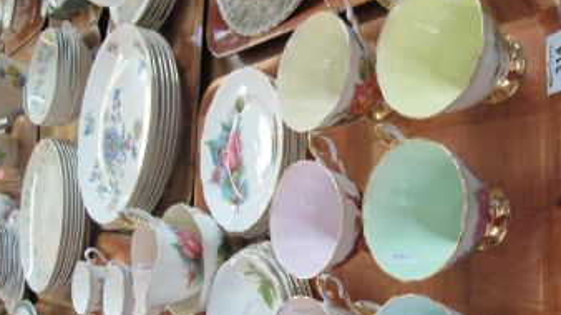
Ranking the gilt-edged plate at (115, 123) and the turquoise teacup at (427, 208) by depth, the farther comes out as the gilt-edged plate.
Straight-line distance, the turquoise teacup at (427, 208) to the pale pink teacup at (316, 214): 107 millimeters.
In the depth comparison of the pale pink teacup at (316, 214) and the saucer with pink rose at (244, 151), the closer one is the pale pink teacup.
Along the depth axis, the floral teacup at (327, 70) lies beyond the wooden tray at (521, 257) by 101 millimeters.
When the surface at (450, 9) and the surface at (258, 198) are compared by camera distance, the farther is the surface at (258, 198).
